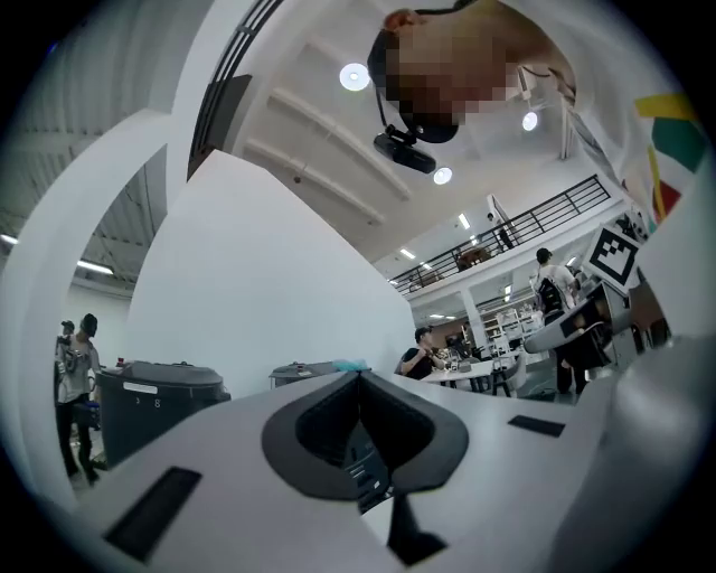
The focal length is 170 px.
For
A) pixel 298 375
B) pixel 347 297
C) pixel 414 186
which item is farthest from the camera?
pixel 414 186

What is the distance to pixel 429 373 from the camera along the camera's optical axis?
5.807ft

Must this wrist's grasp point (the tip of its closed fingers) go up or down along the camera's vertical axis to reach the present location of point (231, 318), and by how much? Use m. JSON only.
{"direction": "down", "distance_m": 0.193}

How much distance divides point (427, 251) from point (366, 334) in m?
5.827

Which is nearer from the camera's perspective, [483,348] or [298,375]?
[298,375]

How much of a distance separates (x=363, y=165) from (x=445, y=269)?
13.989 feet

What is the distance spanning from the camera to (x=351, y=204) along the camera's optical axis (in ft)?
18.162

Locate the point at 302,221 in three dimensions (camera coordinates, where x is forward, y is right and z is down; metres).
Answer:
(2.226, -0.767, -0.942)

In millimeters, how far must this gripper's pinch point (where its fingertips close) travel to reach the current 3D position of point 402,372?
2161

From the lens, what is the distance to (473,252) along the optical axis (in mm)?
4649

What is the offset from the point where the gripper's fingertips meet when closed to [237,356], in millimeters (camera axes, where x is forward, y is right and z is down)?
(990, -934, 479)

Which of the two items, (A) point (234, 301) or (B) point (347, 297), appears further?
(B) point (347, 297)

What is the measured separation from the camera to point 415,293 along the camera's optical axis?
5.415 m

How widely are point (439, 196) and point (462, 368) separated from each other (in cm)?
566.4

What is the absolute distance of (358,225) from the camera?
6.436 m

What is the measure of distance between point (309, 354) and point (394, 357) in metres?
1.460

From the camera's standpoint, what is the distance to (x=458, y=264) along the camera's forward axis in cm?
492.6

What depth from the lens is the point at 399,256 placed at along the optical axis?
7204 mm

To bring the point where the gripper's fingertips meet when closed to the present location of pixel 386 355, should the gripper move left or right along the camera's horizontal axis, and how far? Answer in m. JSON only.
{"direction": "right", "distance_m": 0.421}

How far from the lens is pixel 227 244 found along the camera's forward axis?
52.87 inches

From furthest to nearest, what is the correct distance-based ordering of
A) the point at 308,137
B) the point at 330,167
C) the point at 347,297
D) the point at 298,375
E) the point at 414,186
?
the point at 414,186 → the point at 330,167 → the point at 308,137 → the point at 347,297 → the point at 298,375

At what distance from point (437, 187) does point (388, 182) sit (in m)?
1.739

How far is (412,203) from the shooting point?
5.665m

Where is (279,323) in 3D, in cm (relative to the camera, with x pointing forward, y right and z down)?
(145.6, -71.7, 33.2)

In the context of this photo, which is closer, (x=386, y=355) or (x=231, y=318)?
(x=231, y=318)

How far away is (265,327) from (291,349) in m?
0.308

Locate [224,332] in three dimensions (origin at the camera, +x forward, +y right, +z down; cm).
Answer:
(109.2, -103.0, 35.0)
